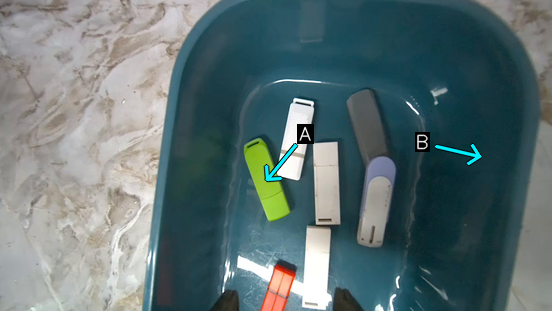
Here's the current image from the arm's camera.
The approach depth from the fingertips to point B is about 1.4 inches.
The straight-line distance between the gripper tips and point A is 3.2 inches.
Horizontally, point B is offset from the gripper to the right.
